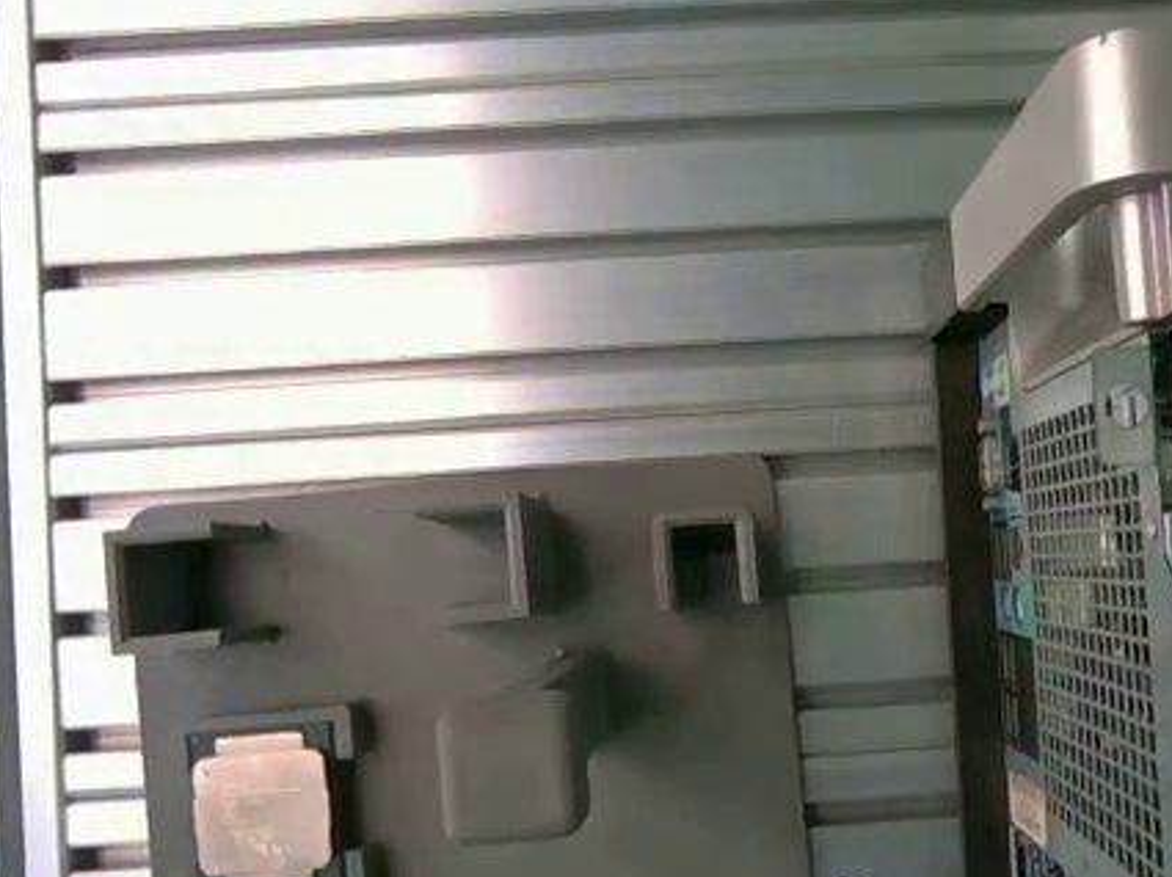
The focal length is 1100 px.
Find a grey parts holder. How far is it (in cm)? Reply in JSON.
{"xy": [572, 776], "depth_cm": 22.9}
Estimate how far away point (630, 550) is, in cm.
36.9
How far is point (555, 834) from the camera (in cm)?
22.8
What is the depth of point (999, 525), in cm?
34.7
